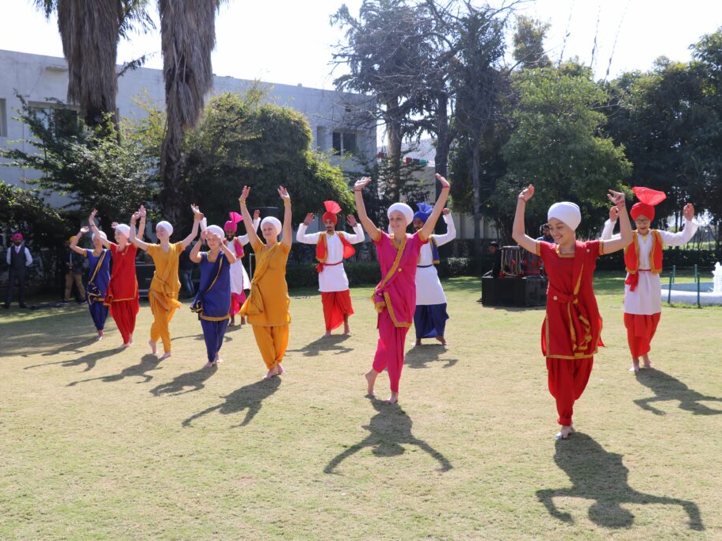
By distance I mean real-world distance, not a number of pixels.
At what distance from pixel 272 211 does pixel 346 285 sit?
6.14 m

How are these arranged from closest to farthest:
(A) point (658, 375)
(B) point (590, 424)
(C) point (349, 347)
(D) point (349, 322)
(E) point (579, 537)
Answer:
1. (E) point (579, 537)
2. (B) point (590, 424)
3. (A) point (658, 375)
4. (C) point (349, 347)
5. (D) point (349, 322)

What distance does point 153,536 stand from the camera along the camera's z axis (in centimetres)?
354

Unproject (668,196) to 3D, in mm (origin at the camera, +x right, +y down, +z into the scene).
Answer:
(13438, -3222, 30542)

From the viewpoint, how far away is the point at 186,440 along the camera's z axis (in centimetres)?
523

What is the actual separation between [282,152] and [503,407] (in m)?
16.5

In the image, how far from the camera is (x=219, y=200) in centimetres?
2051

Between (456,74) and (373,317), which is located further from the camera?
(456,74)

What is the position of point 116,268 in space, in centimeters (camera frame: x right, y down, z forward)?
(-343, -3, 963)

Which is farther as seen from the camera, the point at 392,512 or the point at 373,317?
the point at 373,317

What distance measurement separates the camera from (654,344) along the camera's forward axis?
954 centimetres

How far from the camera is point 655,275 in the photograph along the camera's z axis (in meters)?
7.81

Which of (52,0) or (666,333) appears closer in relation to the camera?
(666,333)

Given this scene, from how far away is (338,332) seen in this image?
37.3 ft

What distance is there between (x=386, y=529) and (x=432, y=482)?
74cm

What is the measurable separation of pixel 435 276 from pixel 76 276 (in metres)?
11.3

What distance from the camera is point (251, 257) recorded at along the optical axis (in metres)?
18.3

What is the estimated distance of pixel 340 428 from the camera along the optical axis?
5.52 metres

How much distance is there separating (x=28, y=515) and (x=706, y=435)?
461cm

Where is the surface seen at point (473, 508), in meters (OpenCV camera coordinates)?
(0.63, 1.33, 3.87)

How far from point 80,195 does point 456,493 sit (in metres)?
16.7

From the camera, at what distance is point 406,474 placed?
4456 millimetres

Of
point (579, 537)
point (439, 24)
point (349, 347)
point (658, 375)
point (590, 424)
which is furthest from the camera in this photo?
point (439, 24)
